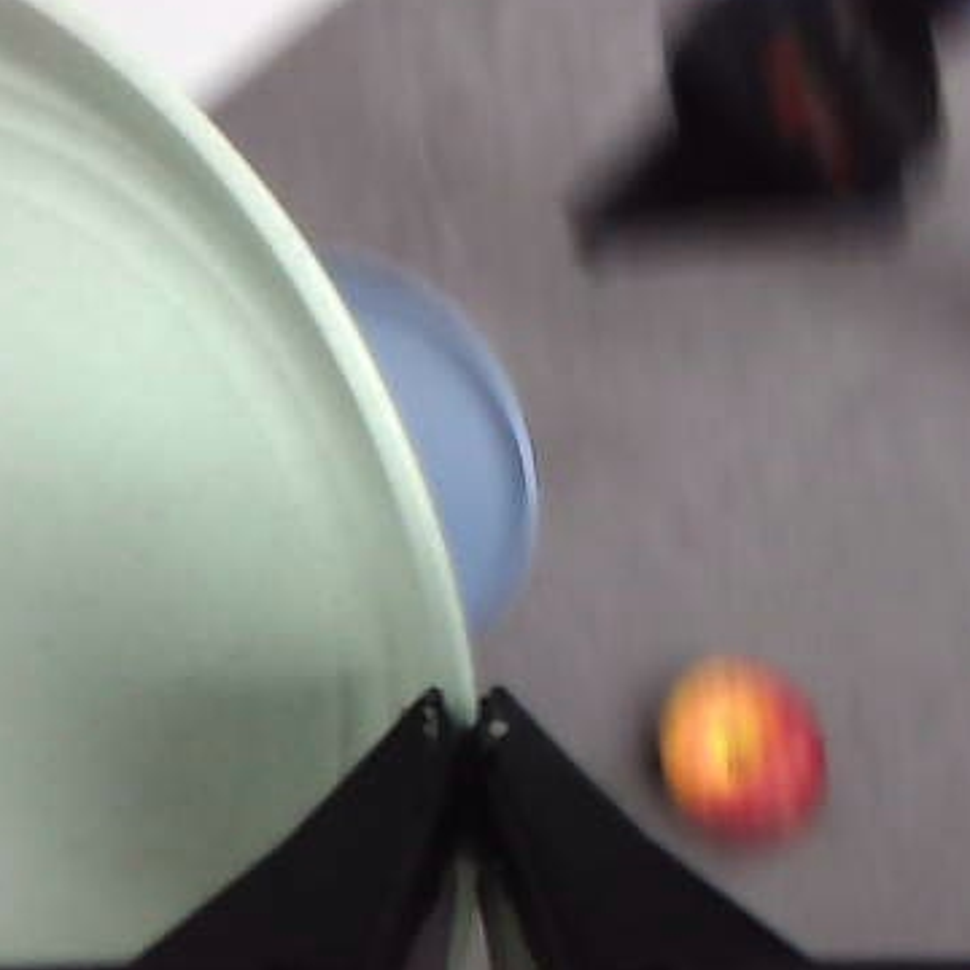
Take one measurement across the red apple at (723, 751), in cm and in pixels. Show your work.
Real size ~ 7.2 cm
Edge pixels: (658, 751), (825, 751)
Size in the image = 825 - 658 = 167 px
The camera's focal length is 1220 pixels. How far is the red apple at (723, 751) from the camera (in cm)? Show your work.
Depth = focal length * real size / size in the image = 1220 * 7.2 / 167 = 52.6 cm
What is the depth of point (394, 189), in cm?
86.7
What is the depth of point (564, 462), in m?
0.700
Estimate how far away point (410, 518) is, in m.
0.135
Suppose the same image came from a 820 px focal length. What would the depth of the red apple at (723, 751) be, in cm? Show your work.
Depth = focal length * real size / size in the image = 820 * 7.2 / 167 = 35.4 cm
